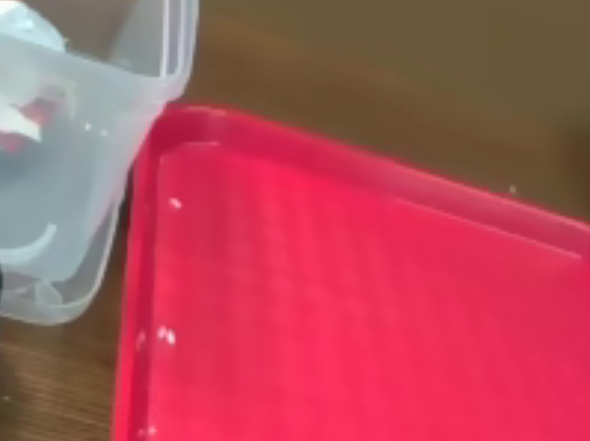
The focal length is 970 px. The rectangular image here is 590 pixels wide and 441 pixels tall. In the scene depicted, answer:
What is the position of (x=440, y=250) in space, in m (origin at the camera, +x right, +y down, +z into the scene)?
(0.071, 0.014, 0.491)

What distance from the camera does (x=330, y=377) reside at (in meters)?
0.384

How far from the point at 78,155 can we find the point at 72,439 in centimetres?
9.1

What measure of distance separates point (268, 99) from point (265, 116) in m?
0.021

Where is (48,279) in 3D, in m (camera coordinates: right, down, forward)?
(-0.091, 0.022, 0.351)

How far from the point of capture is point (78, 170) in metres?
0.315

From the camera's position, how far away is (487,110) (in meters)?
0.662

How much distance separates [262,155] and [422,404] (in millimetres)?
155

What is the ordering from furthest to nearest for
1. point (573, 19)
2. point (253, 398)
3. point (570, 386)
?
point (573, 19) > point (570, 386) > point (253, 398)

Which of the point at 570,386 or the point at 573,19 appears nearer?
the point at 570,386

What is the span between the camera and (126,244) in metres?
0.394

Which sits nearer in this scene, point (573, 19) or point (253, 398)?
point (253, 398)

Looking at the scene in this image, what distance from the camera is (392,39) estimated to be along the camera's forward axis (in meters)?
0.629

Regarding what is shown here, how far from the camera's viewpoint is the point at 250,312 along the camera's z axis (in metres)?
0.393

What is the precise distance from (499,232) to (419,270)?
0.082 metres

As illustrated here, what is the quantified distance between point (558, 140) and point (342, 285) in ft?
0.968

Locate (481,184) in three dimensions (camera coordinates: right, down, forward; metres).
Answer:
(0.106, -0.022, 0.569)

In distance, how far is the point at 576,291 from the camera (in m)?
0.517

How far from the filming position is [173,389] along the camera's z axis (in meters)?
0.344

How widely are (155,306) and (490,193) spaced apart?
22.7 cm

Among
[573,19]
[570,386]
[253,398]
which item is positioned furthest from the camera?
[573,19]

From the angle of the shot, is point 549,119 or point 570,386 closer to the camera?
point 570,386

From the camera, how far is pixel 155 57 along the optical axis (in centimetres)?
32.9
